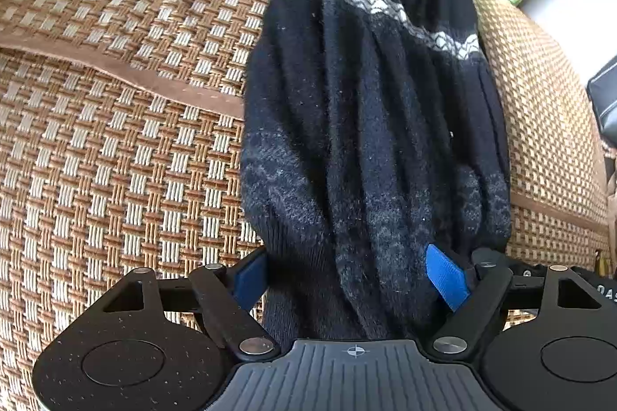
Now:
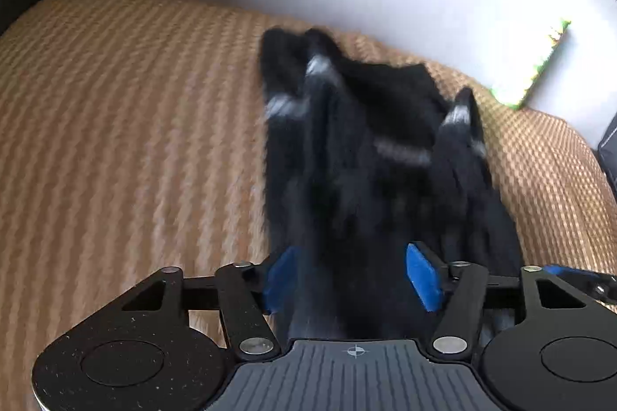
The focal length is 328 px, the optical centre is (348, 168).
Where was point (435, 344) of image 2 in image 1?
on the gripper
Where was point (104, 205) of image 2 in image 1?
out of view
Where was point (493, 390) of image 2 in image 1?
on the gripper
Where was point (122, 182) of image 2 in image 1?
out of view
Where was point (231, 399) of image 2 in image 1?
on the gripper
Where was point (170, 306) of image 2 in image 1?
on the gripper
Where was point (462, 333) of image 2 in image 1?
on the gripper
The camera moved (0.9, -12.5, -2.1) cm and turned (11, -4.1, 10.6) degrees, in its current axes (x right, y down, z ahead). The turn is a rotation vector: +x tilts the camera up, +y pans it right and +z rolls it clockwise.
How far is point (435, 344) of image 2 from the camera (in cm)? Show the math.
In image 1: it moves with the camera, so can't triangulate
Estimated depth ≈ 5.9 cm
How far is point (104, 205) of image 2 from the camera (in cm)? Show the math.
In image 1: out of view, so can't triangulate
Estimated depth ≈ 20.9 cm
